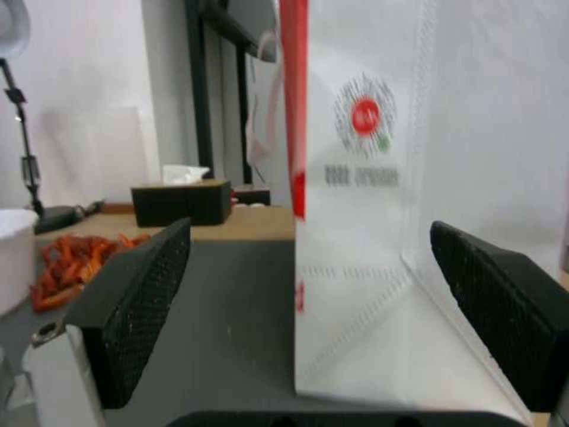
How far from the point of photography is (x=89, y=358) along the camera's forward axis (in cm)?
6.6

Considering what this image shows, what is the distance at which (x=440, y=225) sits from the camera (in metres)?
0.11

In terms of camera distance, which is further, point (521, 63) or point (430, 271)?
point (430, 271)

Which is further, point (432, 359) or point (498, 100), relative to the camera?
point (432, 359)

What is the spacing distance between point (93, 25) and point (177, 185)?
0.45 metres

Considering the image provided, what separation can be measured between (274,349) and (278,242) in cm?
28.3

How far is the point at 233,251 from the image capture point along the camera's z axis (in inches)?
22.51

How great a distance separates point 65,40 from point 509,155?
42.15 inches

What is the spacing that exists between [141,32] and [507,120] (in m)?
0.88

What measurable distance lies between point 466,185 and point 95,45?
97.3cm

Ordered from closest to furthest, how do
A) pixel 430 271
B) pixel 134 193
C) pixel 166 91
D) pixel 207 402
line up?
pixel 430 271
pixel 207 402
pixel 134 193
pixel 166 91

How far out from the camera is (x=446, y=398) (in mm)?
243

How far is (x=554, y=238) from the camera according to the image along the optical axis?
0.20 metres

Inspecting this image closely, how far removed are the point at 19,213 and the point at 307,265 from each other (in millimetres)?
557

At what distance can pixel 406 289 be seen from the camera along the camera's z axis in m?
0.23

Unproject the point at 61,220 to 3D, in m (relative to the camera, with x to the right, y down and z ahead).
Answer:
(-0.602, 0.006, 0.759)

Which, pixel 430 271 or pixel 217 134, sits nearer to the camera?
pixel 430 271

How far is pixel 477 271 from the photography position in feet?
0.30

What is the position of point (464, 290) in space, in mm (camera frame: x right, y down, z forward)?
(62, 19, 99)

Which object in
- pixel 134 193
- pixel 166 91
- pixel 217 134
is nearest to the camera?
pixel 134 193

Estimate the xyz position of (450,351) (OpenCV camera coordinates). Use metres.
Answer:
(0.136, 0.083, 0.236)

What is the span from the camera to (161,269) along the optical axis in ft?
0.30

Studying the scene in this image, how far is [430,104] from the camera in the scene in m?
0.21
